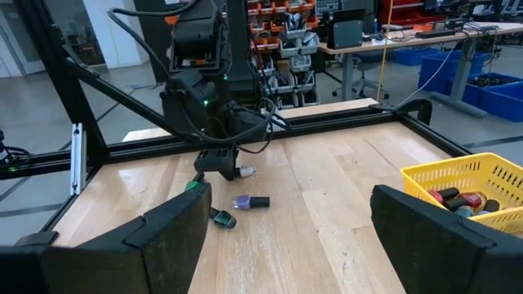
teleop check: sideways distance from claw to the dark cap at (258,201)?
left: 18 millimetres

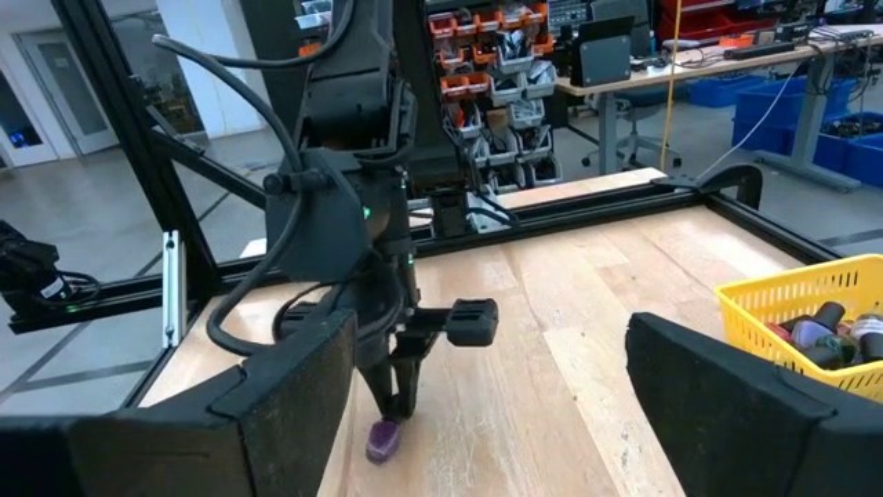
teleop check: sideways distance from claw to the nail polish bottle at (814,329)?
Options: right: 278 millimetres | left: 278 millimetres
right: 278 millimetres

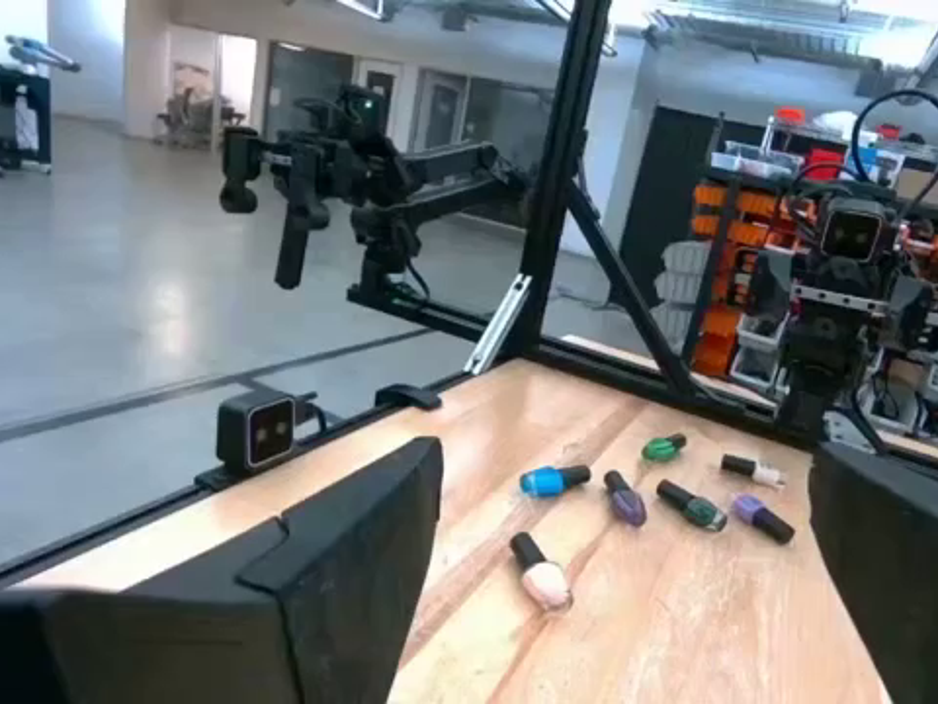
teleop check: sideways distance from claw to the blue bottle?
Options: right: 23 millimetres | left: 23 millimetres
left: 23 millimetres

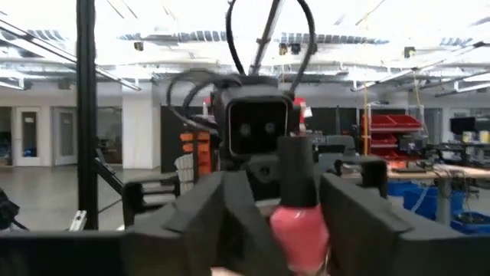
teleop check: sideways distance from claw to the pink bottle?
right: 12 millimetres

